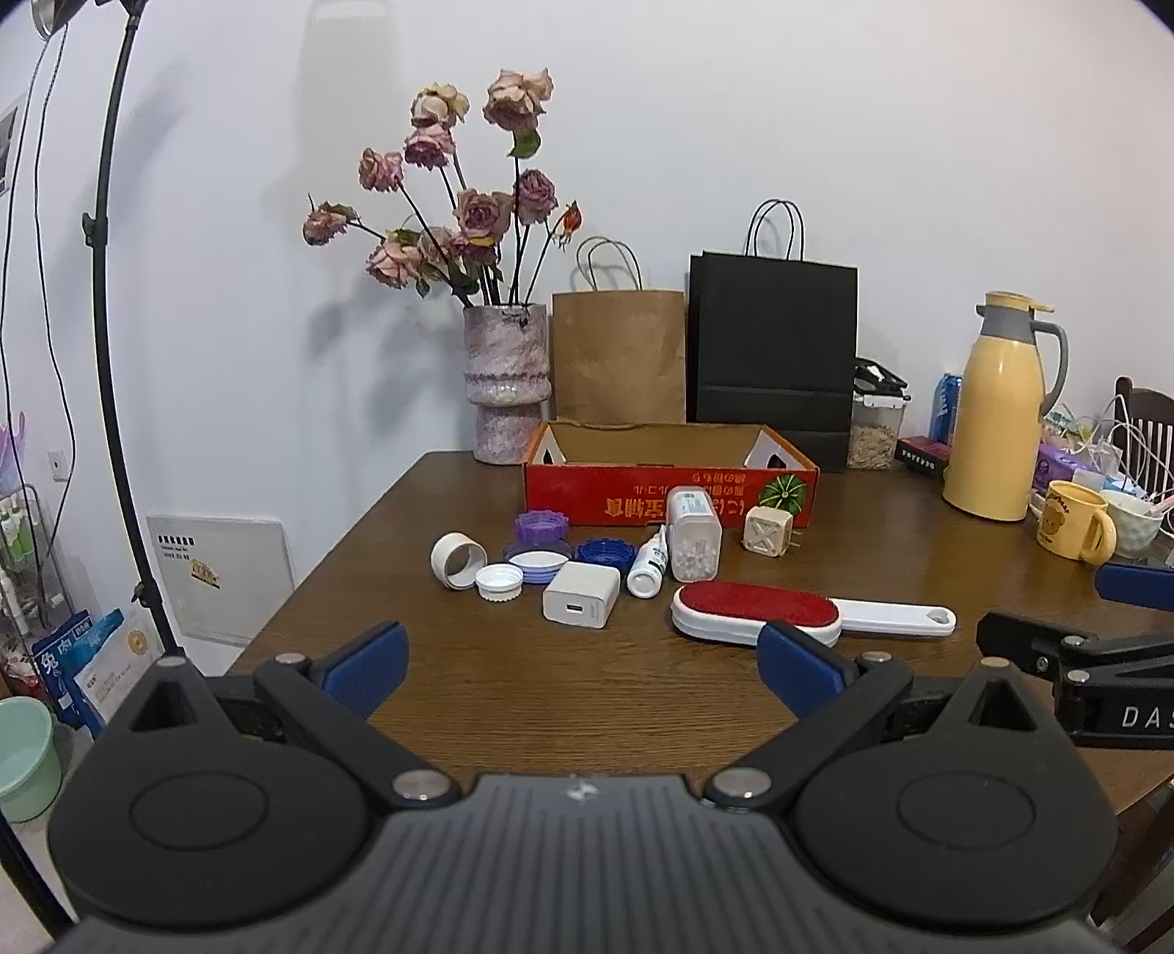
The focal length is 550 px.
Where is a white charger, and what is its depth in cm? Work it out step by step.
Location: (580, 594)
Opposite edges: (546, 589), (615, 599)
Span in the image = sqrt((615 - 546)^2 + (599 - 589)^2) = 70 px
True span: about 5.4 cm
Depth = focal length * true span / span in the image = 550 * 5.4 / 70 = 42.4 cm
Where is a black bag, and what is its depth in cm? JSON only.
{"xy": [772, 326], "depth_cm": 75.2}
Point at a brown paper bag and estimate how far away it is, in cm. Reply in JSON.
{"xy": [617, 346], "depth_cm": 81.1}
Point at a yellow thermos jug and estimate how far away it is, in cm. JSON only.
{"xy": [1004, 402], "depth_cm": 55.9}
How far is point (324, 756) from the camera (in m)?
0.065
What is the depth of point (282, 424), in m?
0.925
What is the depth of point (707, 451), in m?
0.797
